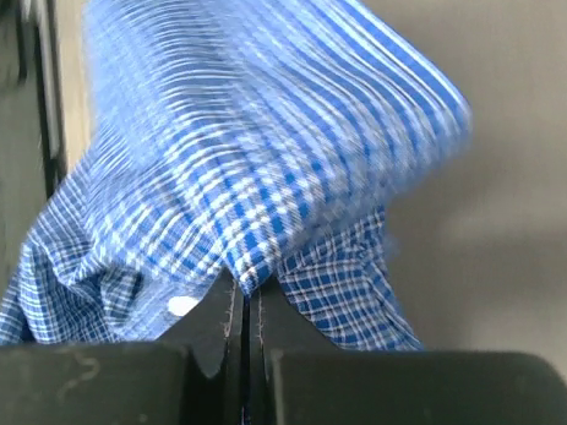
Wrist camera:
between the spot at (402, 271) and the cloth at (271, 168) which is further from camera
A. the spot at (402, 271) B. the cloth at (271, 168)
A. the spot at (402, 271)
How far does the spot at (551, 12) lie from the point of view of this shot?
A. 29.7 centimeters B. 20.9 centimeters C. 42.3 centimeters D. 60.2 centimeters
A. 29.7 centimeters
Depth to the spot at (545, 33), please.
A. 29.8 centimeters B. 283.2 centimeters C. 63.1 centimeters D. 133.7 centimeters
A. 29.8 centimeters
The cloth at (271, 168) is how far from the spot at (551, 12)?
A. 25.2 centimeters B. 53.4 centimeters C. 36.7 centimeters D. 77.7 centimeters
A. 25.2 centimeters
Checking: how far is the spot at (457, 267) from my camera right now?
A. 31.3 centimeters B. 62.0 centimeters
A. 31.3 centimeters
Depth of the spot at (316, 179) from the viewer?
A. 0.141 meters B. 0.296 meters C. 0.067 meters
A. 0.141 meters
